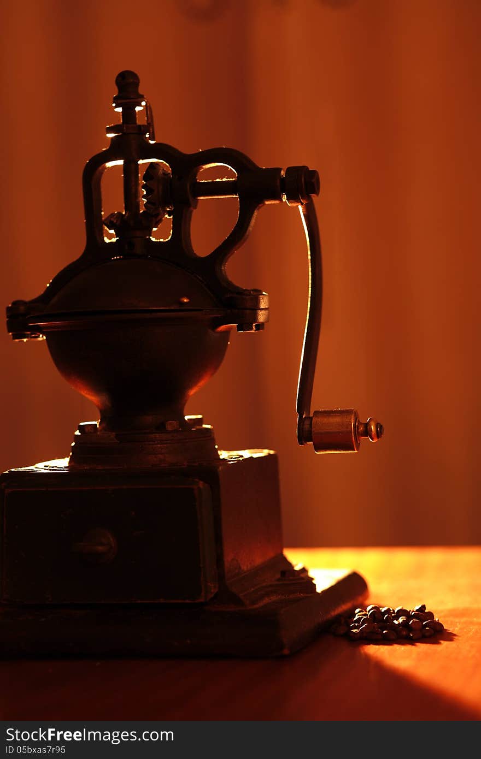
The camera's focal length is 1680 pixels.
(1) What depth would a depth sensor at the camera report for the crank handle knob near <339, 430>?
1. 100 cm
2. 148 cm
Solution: 1
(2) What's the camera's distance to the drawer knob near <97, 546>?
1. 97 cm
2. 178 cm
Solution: 1
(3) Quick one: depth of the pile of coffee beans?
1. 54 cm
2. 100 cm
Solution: 2
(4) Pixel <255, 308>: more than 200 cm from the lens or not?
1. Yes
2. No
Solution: 2
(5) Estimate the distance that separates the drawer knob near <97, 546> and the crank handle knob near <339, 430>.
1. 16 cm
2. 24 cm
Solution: 1
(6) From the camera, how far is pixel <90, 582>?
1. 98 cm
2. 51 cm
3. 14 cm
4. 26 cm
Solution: 1
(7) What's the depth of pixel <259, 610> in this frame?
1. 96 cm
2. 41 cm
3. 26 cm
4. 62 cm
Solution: 1
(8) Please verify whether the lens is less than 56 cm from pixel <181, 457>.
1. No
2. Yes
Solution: 1
